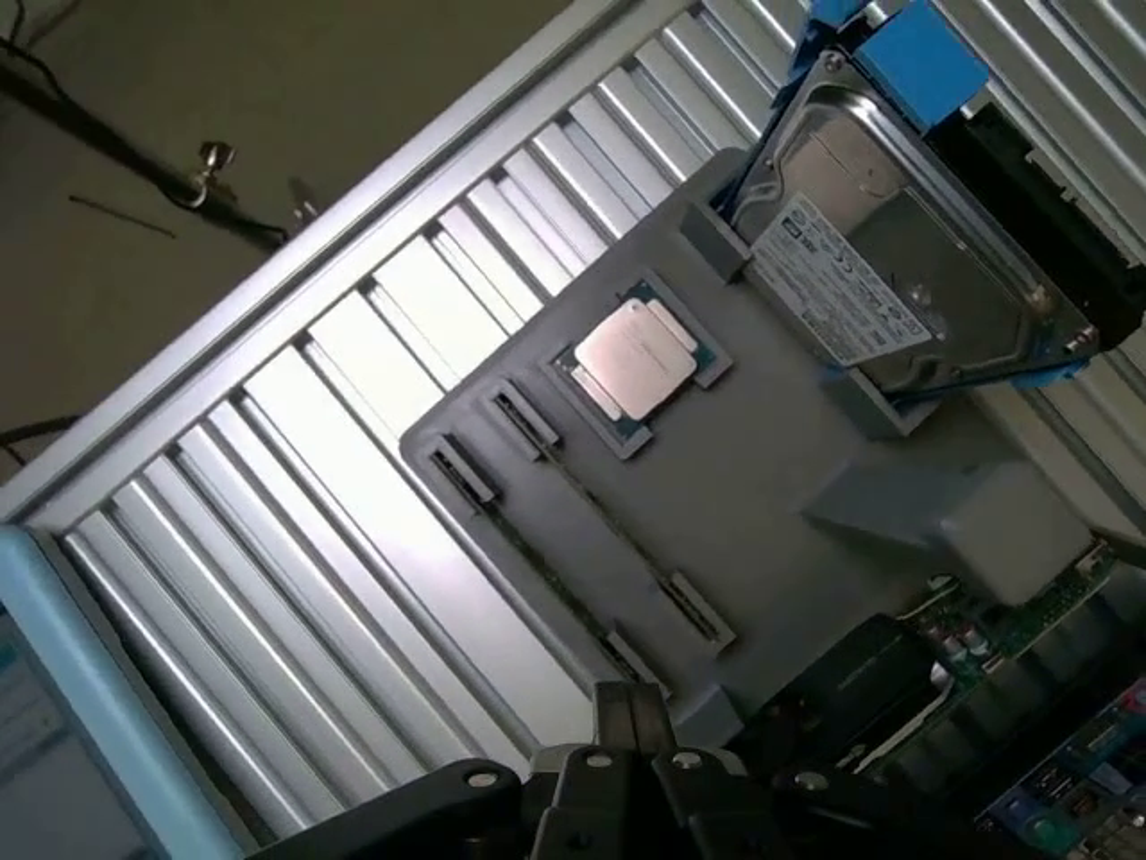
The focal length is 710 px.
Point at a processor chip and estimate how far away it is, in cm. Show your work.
Position in the image: (638, 357)
Edge pixels: (592, 399), (676, 321)
Size in the image = sqrt((676 - 592)^2 + (399 - 321)^2) = 115 px
Real size ≈ 4.9 cm
Distance = focal length * real size / size in the image = 710 * 4.9 / 115 = 30.3 cm
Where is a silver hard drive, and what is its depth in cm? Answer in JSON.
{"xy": [889, 269], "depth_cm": 20.8}
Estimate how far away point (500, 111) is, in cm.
33.1
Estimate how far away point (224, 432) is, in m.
0.329
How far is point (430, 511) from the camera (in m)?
0.325
